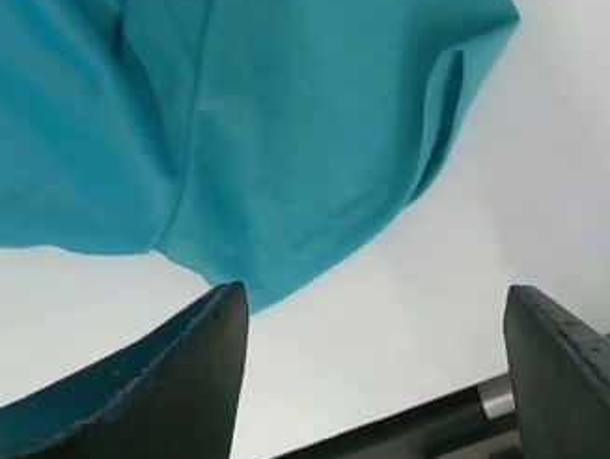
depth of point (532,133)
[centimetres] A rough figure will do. 27
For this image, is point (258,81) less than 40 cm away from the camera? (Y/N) Y
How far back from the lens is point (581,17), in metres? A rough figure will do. 0.25
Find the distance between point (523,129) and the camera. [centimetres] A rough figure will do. 27
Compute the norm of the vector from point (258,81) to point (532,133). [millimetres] 104
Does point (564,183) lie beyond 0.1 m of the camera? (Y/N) Y
